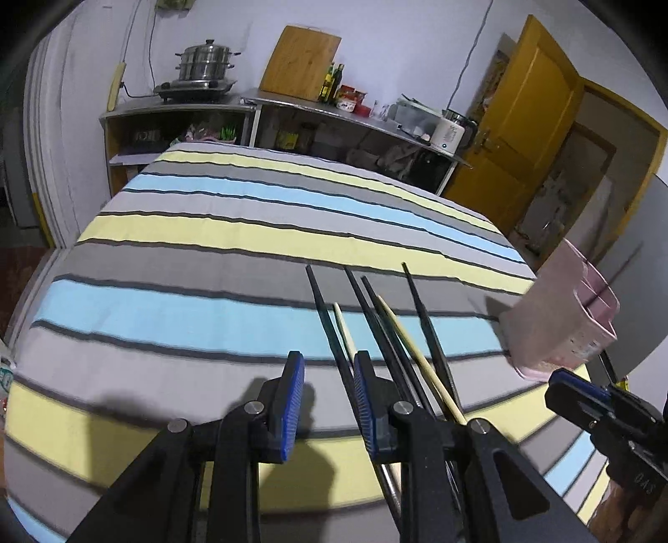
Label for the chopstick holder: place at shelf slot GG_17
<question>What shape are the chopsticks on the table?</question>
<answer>They are long, thin and straight sticks.</answer>
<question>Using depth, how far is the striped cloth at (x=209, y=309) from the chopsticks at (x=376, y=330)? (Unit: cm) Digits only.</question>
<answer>13.4</answer>
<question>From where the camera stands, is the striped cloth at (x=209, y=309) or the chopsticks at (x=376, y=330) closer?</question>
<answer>striped cloth</answer>
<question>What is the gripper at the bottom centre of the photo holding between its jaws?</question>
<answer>Nothing; its jaws are open</answer>
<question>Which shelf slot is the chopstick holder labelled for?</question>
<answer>The chopstick holder is labelled for shelf slot GG_17.</answer>
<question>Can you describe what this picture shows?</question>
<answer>Open gripper jaws reach toward loose chopsticks on a table with a striped cloth, with a pink holder to the right and a counter with kitchen items in the background.</answer>
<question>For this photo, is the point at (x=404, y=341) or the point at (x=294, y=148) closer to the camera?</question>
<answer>point at (x=404, y=341)</answer>
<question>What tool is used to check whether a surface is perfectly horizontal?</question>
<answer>A spirit level</answer>
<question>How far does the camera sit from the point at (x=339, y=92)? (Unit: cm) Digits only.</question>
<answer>109.9</answer>
